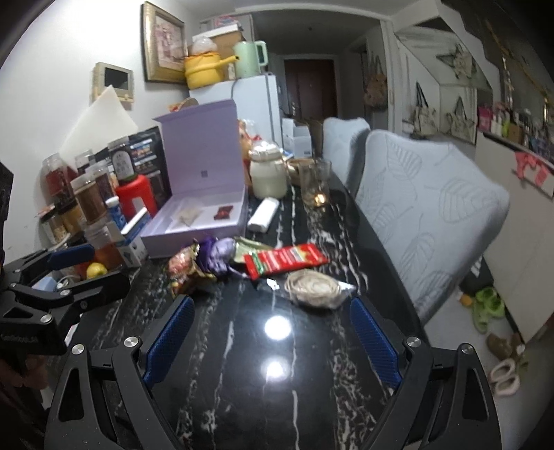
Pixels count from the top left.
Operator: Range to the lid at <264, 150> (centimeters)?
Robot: 50.4 cm.
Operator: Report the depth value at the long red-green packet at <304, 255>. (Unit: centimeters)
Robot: 36.9 cm.
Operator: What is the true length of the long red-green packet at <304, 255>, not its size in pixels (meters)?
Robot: 0.137 m.
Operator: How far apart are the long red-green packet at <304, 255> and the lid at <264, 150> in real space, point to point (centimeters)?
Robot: 29.2 cm.
